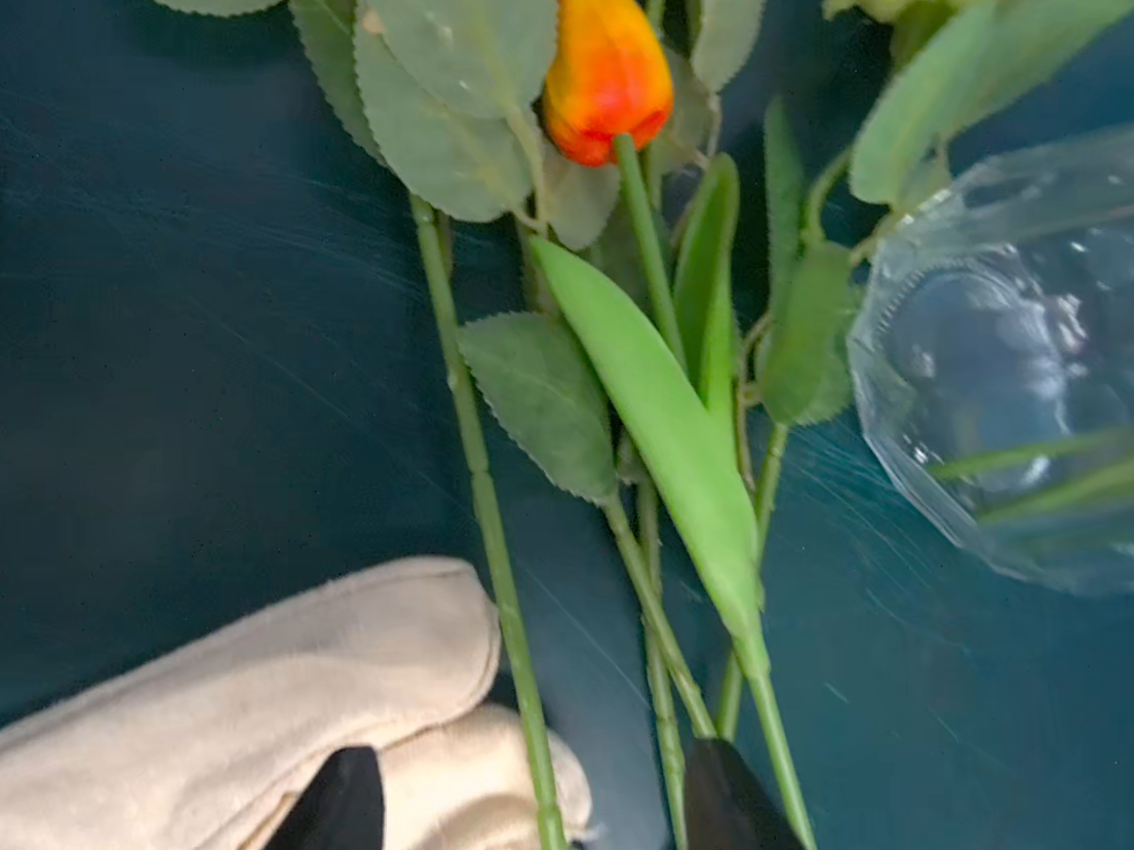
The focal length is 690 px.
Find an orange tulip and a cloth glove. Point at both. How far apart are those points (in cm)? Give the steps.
Orange tulip: pixel (608, 89), depth: about 15.2 cm
Cloth glove: pixel (109, 812), depth: about 13.8 cm
Offset across the image: about 17.3 cm
Depth offset = 15.2 - 13.8 = 1.4 cm
Total distance = sqrt(offset across the image^2 + depth offset^2) = sqrt(17.3^2 + 1.4^2) = 17.4 cm
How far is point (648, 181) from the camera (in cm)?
17.1
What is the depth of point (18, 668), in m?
0.141
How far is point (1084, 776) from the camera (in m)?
0.214
